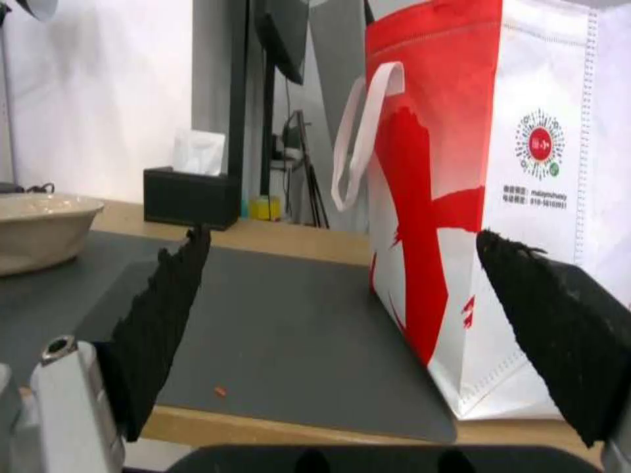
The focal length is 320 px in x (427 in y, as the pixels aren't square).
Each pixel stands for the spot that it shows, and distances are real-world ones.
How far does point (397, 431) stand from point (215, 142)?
0.708m

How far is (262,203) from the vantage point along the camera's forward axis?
1171mm

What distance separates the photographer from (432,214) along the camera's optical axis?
11.67 inches

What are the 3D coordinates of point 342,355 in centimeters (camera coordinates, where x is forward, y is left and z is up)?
(36.4, -2.9, -10.4)

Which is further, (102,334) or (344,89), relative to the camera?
(344,89)

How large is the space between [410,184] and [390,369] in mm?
152

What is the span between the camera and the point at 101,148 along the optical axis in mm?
908

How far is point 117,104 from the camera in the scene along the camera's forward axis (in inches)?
34.98

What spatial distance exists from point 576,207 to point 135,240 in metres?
0.691

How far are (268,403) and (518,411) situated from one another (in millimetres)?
229

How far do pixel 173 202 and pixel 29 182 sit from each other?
54.3 cm

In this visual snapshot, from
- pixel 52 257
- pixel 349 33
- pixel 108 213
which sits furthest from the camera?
pixel 349 33

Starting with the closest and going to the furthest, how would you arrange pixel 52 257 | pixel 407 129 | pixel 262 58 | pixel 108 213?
pixel 407 129
pixel 52 257
pixel 108 213
pixel 262 58

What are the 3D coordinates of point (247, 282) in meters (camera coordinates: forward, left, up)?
(0.516, 0.112, -0.060)

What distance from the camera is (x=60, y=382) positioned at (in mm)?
61

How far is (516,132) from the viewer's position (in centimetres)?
26.5

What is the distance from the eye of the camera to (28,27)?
0.870 meters

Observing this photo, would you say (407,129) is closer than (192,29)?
Yes

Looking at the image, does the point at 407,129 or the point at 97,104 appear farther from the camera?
the point at 97,104

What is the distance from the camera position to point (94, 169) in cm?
91.9

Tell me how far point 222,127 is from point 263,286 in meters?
0.726

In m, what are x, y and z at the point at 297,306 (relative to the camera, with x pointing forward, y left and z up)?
(0.458, 0.028, -0.079)

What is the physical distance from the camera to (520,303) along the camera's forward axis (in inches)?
3.72
